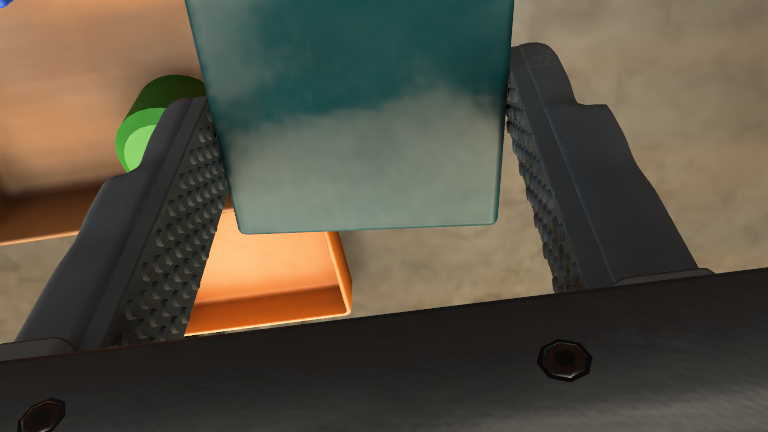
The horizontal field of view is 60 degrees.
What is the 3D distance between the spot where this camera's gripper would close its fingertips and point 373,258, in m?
0.221

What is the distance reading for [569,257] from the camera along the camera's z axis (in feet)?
0.305

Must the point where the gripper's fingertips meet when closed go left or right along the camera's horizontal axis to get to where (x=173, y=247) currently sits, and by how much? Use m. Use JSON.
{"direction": "left", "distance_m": 0.032}

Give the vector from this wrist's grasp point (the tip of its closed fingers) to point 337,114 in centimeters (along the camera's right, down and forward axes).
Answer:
(-0.5, 0.3, -1.3)

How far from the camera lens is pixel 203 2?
0.403 feet

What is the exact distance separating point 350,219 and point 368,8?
0.051 m

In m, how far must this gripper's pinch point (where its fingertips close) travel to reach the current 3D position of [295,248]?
0.216

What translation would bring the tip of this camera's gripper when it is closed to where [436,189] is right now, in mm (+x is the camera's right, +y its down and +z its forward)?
(17, 18, -1)

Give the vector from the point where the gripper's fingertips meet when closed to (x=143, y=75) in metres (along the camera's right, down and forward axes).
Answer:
(-0.101, -0.038, 0.142)

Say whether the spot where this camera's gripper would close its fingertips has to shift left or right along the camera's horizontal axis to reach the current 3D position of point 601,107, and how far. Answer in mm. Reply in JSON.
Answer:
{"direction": "right", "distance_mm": 43}

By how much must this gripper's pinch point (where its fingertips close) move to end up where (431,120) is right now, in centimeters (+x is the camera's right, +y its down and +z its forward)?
(1.5, 0.4, -1.2)

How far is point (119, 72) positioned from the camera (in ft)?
0.958

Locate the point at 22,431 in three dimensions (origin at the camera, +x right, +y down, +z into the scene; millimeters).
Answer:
(-35, 21, 64)

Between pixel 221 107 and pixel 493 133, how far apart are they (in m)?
0.057

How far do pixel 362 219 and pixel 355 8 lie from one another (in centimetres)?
5.0

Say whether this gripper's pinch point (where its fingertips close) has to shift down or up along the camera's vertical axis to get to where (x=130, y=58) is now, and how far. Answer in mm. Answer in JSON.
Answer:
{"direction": "up", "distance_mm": 44}

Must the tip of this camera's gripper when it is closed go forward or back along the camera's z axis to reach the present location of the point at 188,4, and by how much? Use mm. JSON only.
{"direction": "back", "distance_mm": 27}

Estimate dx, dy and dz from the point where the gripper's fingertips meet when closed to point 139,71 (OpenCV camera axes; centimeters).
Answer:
(-10.2, -4.0, 14.1)

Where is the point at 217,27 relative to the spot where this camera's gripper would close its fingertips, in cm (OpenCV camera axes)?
(-2.6, -1.2, -2.5)

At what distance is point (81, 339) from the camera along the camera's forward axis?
0.092 metres
